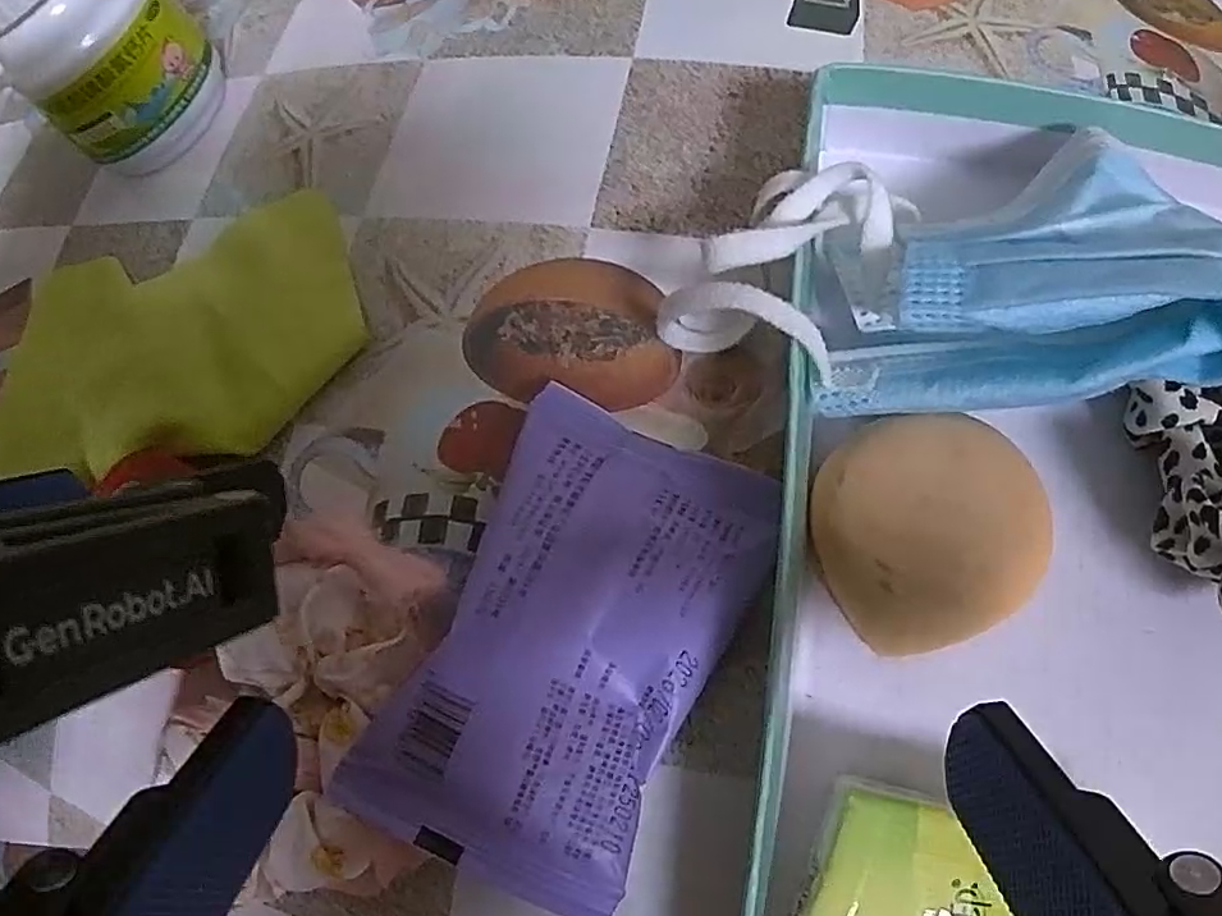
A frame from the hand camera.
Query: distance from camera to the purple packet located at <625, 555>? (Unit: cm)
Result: approximately 15.4 cm
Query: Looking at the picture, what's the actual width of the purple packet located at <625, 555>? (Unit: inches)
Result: approximately 2.0 in
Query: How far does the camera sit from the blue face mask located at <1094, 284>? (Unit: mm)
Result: approximately 116 mm
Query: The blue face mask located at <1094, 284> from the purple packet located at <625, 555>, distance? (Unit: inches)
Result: approximately 4.0 in
